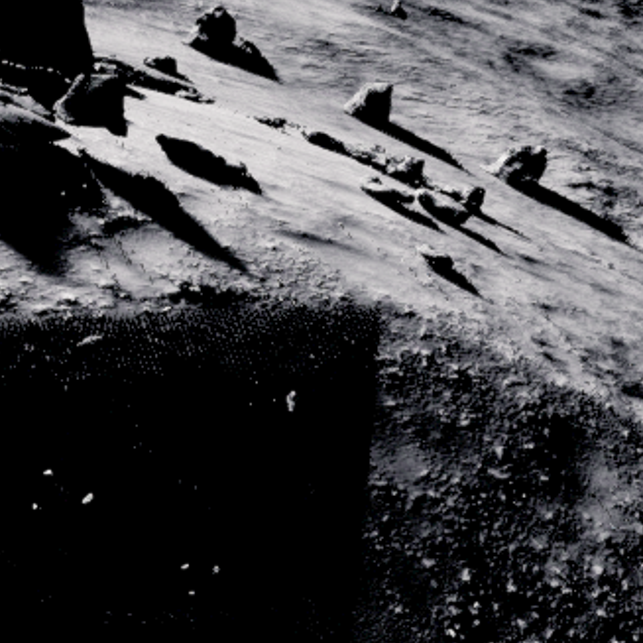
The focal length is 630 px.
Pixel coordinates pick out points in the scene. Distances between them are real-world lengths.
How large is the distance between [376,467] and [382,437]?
299 mm

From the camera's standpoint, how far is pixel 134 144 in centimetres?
744

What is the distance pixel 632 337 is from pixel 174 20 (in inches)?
1655

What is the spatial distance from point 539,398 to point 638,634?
211 centimetres

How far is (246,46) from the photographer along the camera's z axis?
144 feet

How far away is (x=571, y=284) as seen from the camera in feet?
40.6

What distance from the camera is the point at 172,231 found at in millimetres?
5271

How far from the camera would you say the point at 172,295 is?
4354 millimetres

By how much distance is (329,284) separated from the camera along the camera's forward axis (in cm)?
572

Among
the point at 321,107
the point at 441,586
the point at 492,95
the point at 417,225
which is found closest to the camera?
the point at 441,586

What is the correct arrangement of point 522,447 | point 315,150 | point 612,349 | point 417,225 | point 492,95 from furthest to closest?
point 492,95 → point 315,150 → point 417,225 → point 612,349 → point 522,447

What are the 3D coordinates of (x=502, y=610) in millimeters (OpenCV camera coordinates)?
(1123, 1833, 4029)

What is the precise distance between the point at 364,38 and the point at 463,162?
2885cm

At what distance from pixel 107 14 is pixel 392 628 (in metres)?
43.4

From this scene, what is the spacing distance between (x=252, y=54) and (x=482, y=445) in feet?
139

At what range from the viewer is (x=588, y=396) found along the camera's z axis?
640cm

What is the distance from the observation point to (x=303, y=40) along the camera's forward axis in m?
50.4

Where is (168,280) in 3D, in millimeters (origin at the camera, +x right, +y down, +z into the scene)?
(-1135, -298, 4523)

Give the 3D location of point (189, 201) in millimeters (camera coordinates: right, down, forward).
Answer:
(-1312, -1166, 6129)

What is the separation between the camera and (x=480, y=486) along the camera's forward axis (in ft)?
15.6

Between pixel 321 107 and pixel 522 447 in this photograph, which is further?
pixel 321 107

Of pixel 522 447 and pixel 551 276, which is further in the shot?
pixel 551 276
